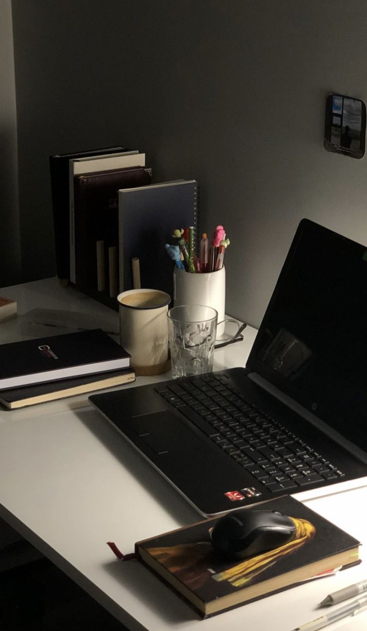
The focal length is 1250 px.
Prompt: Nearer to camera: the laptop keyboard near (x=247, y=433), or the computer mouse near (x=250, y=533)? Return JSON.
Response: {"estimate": "computer mouse"}

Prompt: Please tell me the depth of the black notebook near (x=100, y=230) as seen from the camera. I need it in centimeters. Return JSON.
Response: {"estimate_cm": 199.6}

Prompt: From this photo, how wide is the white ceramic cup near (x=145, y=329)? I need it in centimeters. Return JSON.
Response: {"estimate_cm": 6.6}

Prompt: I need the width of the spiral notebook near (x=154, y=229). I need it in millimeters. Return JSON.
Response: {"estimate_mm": 122}

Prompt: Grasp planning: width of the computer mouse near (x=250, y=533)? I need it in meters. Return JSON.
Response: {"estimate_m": 0.050}

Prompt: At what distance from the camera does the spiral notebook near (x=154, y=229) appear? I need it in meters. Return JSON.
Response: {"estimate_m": 1.927}

